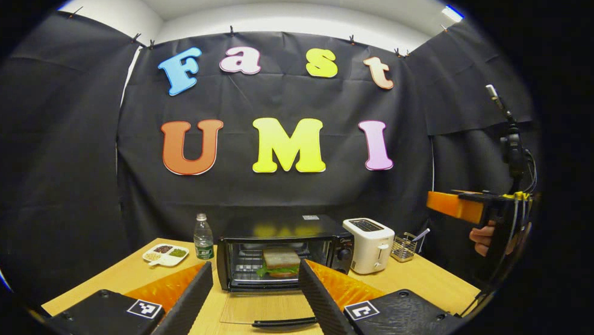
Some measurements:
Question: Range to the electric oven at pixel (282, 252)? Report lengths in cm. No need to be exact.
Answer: I'd estimate 48 cm.

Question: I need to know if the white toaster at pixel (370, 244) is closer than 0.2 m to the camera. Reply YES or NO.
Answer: NO

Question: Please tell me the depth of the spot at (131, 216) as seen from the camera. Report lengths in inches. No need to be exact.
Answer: Estimated at 25 in.

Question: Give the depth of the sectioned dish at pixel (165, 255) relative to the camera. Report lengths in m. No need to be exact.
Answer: It's 0.46 m away.

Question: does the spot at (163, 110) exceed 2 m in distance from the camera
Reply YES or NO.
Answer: NO

